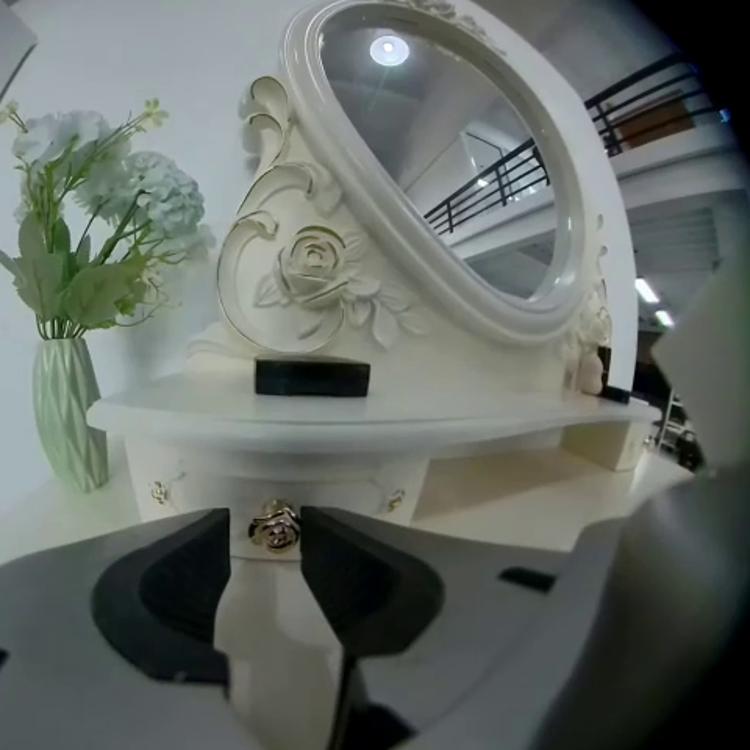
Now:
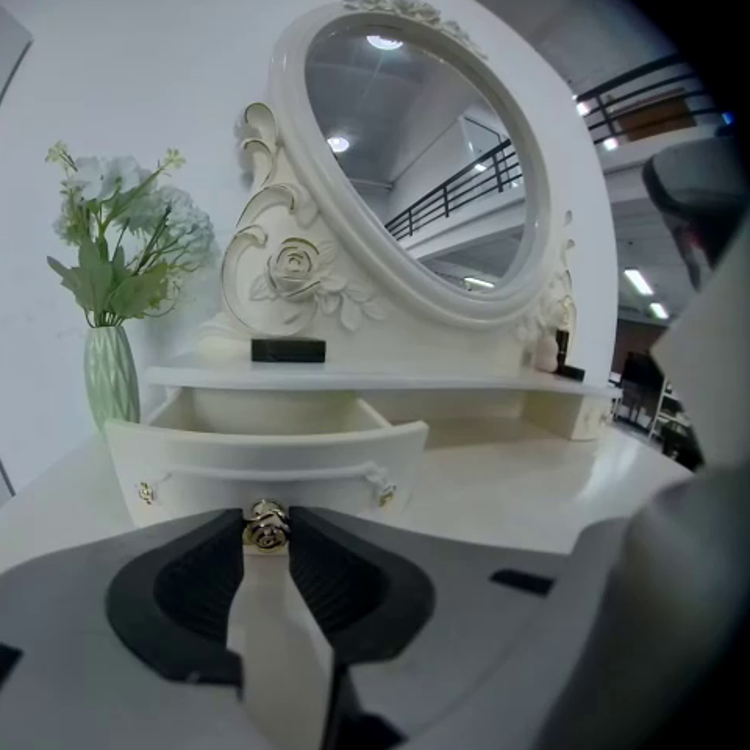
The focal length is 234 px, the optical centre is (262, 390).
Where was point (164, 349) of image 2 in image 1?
[146, 368]
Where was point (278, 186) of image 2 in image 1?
[292, 164]
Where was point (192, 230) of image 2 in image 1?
[170, 197]
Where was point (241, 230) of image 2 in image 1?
[244, 217]
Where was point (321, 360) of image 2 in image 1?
[359, 393]
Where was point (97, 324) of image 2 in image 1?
[49, 335]
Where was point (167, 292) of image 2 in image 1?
[144, 294]
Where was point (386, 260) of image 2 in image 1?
[428, 257]
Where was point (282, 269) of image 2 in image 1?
[297, 265]
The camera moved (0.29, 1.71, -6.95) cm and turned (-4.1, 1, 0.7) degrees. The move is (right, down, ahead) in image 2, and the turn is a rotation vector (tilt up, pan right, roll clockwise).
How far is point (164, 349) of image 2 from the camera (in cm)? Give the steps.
Match in image 1: (146, 368)
Lens distortion: small
With the camera's turn undone = (146, 368) rotated by (4.1, -1, -0.7) degrees = (139, 352)
Disparity in x = 139 - 164 = -25 px
Pixels from centre = 139 - 262 = -123 px
Depth = (focal length * move right - pixels from centre * move ahead) / disparity = (234 * 0.29 - (-123) * (-6.95)) / (-25) = (67.86 - 854.85) / (-25) = -786.99 / (-25) = 31.5 cm
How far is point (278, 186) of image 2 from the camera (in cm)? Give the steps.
Match in image 1: (292, 164)
Lens distortion: too large to triangulate
Depth ~ 21.9 cm
